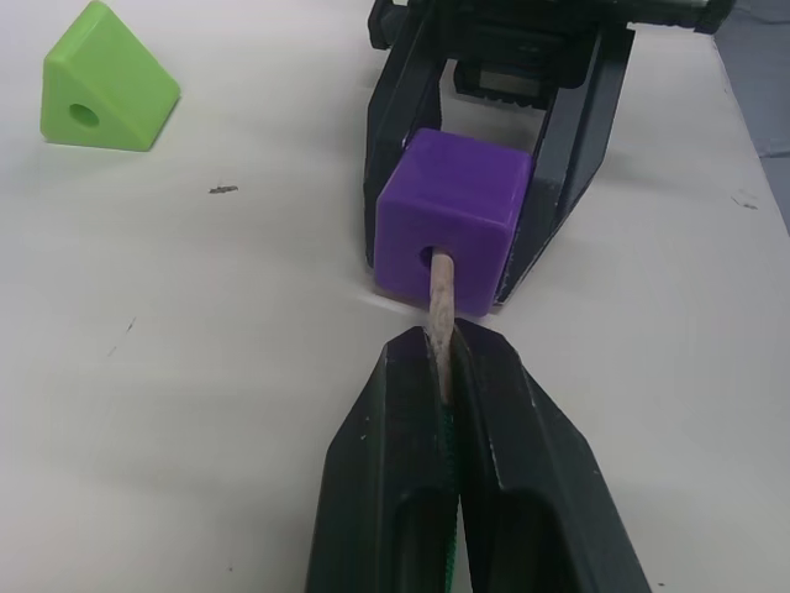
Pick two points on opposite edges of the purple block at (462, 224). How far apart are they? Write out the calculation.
True size ≈ 2.8 cm
Endpoints: (377, 203), (512, 237)
Size in the image = sqrt((512 - 377)^2 + (237 - 203)^2) = 139 px
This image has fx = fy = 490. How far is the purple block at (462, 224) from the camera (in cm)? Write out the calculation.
Depth = focal length * true size / size in the image = 490 * 2.8 / 139 = 9.9 cm
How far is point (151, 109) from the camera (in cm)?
13.9
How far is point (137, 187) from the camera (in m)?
0.131
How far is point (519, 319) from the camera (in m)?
0.113
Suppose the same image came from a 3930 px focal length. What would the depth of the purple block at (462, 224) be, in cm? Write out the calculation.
Depth = focal length * true size / size in the image = 3930 * 2.8 / 139 = 79.2 cm
